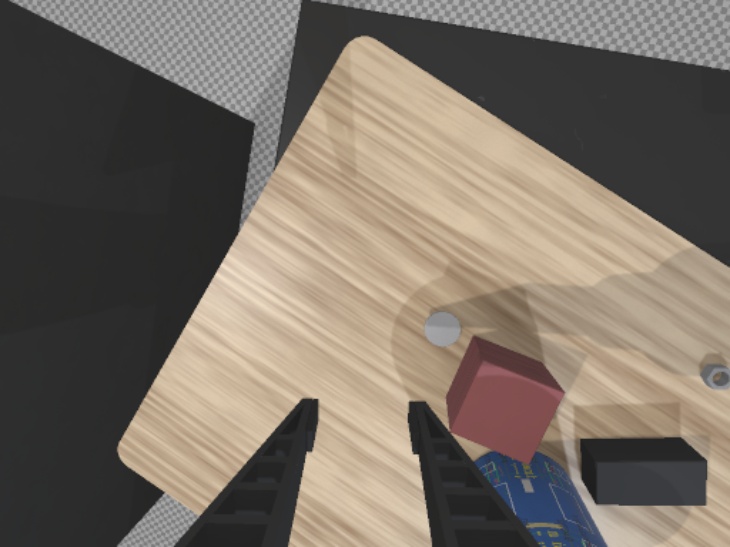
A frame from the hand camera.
**What's the camera's distance to the block at column 502, row 399?
(1) 9 centimetres
(2) 22 centimetres
(3) 14 centimetres**
2

**What's the camera's distance to the nut at column 712, row 371?
(1) 11 centimetres
(2) 16 centimetres
(3) 24 centimetres
(4) 36 centimetres**
3

**What's the camera's distance to the spot at pixel column 633, row 492?
(1) 51 centimetres
(2) 24 centimetres**
2

